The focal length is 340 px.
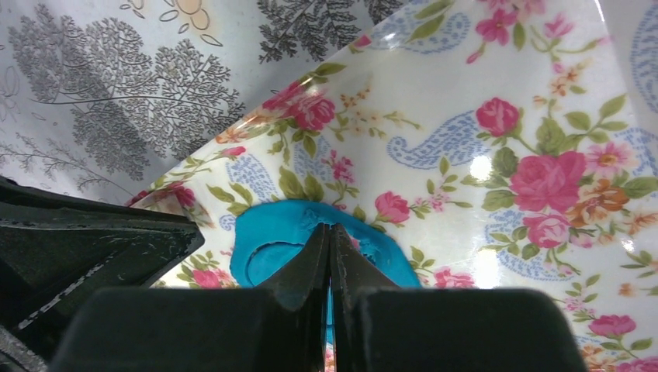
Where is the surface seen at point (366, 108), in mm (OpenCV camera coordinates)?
(13, -30, 125)

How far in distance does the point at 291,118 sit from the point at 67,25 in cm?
11.3

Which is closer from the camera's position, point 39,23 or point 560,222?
point 560,222

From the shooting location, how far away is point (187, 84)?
0.483 ft

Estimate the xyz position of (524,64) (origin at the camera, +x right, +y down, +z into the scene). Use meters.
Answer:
(0.059, -0.038, 0.102)

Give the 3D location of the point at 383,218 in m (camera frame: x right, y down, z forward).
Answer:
(0.023, 0.013, 0.149)

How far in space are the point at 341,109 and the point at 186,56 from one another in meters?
0.070

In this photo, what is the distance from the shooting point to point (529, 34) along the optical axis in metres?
0.098

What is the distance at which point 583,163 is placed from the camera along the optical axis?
0.367 feet

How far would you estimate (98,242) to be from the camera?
0.481 ft

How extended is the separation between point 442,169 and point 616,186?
0.057 metres

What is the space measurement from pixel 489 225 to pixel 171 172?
0.142 m

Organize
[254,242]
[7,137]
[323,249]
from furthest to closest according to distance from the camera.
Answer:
[7,137] → [254,242] → [323,249]

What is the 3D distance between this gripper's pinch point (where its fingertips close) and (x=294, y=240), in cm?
2.7

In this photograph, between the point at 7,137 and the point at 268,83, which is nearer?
the point at 268,83

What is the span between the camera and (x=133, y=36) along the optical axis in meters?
0.142

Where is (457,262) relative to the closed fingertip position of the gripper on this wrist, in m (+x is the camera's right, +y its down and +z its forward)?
(0.057, 0.014, 0.000)

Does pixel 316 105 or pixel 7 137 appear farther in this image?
pixel 7 137

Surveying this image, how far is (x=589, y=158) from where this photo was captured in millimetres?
110

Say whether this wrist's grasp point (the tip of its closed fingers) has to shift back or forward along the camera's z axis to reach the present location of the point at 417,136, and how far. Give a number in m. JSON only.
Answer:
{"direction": "back", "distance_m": 0.025}

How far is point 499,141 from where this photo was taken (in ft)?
0.381

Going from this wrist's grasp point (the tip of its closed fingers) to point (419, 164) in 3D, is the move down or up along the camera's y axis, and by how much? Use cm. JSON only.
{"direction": "up", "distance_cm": 2.8}

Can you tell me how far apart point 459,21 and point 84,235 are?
6.58 inches

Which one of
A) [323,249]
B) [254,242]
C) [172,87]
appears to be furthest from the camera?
[254,242]

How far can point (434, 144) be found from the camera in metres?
0.124

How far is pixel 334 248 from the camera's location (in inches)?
4.34
